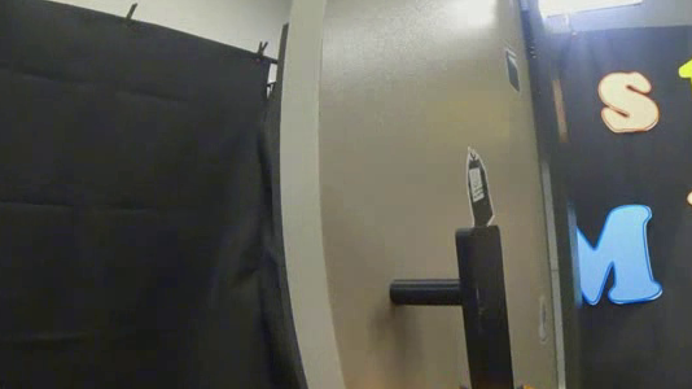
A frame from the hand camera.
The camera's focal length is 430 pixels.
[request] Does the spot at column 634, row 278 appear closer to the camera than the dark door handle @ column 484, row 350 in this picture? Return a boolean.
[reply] False
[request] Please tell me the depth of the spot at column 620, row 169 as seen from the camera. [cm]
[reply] 89.7 centimeters.
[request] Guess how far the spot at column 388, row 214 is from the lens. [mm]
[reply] 146 millimeters.
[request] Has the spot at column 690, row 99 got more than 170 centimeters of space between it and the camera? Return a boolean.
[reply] False
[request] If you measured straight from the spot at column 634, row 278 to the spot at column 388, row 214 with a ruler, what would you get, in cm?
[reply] 96.4 centimeters.
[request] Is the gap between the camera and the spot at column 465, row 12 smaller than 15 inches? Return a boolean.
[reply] True
